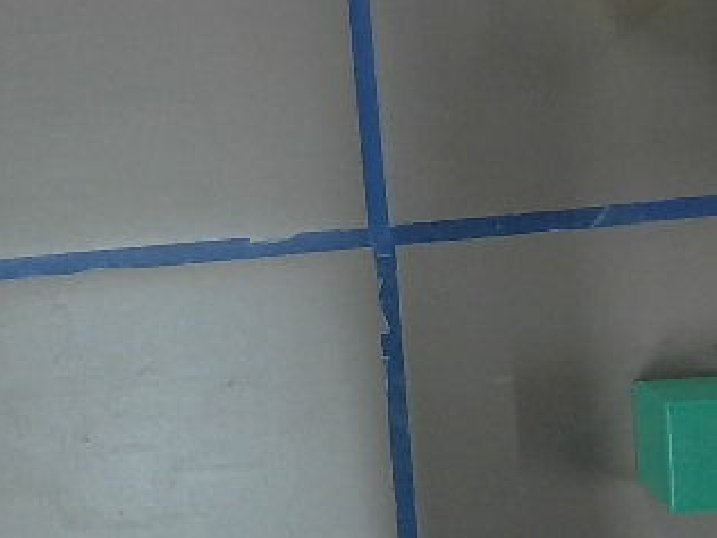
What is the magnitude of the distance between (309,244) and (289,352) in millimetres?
53

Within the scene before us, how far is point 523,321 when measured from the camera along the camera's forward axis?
1.657 feet

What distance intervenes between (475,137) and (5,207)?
0.226m

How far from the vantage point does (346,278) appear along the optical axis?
1.642ft

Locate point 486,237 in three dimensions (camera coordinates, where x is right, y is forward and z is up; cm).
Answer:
(6.0, 50.1, 1.5)

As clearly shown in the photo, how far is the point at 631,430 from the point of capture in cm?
51.2

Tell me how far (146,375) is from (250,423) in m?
0.055

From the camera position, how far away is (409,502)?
1.679ft

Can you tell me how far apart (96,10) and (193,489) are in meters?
0.234

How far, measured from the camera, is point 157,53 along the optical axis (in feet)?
1.601

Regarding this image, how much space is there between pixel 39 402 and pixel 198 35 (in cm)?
19.3

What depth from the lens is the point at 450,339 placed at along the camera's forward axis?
0.505m

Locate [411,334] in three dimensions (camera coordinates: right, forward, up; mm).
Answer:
(25, 504, -31)

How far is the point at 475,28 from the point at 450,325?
5.52 inches

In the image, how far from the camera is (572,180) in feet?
1.638

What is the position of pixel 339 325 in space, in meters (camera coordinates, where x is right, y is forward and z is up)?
(-0.009, 0.503, -0.027)

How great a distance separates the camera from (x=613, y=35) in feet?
1.619

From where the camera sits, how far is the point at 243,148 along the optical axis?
1.619ft
